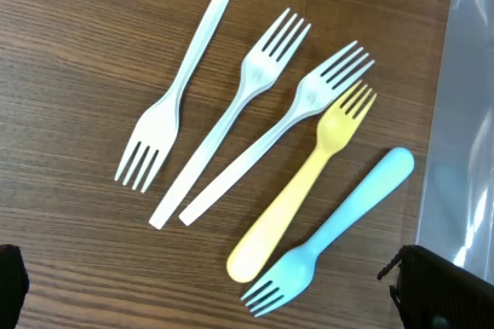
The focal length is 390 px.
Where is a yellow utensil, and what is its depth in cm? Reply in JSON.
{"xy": [346, 113], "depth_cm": 28.2}
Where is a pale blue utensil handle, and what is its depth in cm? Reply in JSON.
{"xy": [395, 167], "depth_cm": 27.7}
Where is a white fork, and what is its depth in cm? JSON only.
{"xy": [265, 62], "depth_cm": 27.4}
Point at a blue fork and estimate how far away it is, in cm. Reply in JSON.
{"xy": [287, 277], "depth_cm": 24.8}
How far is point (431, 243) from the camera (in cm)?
27.9
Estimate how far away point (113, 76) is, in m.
0.26
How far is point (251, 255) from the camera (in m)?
0.25
